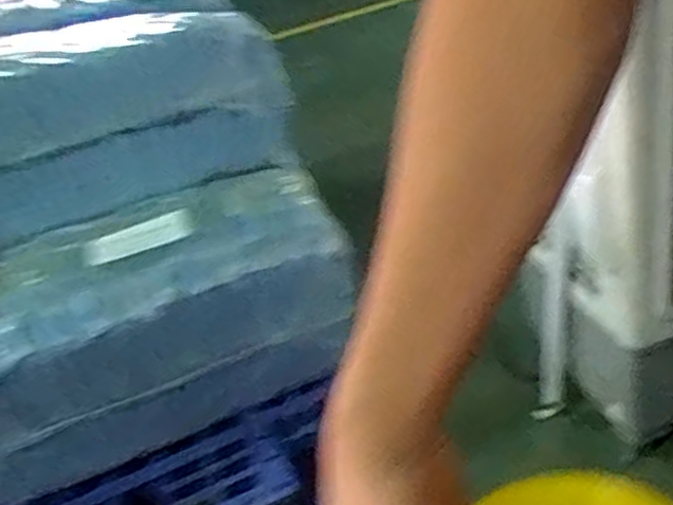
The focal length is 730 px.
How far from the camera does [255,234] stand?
41.71 inches

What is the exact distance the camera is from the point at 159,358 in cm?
100.0

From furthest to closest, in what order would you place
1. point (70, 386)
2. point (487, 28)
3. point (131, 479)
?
point (131, 479), point (70, 386), point (487, 28)

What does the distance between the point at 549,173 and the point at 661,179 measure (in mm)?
527

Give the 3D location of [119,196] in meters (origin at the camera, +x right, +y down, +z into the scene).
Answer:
(-0.311, -0.083, 1.165)

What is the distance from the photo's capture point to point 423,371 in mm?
326

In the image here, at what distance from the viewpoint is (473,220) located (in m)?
0.317

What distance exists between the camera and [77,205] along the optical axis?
3.757ft

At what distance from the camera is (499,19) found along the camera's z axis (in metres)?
0.288

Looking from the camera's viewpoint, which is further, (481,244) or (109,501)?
(109,501)

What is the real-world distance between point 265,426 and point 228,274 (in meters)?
0.232

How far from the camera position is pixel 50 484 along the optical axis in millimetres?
1043

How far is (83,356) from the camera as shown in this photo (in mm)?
955

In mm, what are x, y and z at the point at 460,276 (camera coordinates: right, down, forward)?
(56, 11, 322)

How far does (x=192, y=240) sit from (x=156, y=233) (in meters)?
0.066

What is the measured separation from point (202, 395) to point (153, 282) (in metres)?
0.174

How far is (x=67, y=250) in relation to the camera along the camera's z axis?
3.623ft

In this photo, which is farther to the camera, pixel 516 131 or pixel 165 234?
pixel 165 234

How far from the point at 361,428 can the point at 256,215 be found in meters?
0.806

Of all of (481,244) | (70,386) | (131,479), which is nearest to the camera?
(481,244)

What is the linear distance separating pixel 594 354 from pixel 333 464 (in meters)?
0.778

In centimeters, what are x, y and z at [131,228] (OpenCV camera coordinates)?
(-27.9, -3.5, 110.8)

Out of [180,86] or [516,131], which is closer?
[516,131]
